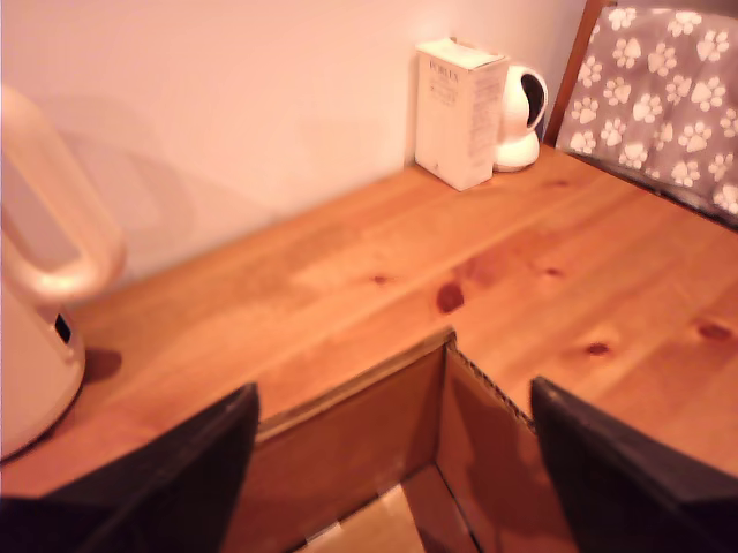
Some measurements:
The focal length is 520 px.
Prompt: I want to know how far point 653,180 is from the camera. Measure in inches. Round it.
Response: 25 in.

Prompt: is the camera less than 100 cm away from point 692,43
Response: Yes.

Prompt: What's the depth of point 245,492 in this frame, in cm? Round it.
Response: 22 cm.

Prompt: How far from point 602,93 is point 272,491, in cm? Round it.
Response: 62 cm.

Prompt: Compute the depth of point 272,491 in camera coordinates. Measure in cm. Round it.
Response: 23 cm.

